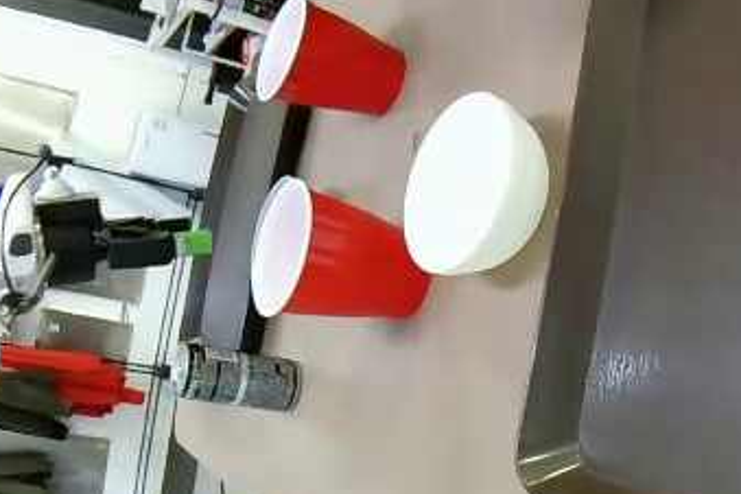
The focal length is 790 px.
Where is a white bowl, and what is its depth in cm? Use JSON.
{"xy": [477, 184], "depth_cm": 44.2}
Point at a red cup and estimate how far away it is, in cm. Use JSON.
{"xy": [326, 261], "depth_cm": 50.7}
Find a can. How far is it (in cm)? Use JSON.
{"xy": [215, 377], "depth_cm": 69.2}
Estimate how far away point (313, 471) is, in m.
0.68
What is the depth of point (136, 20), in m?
3.30
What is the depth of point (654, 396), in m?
0.37
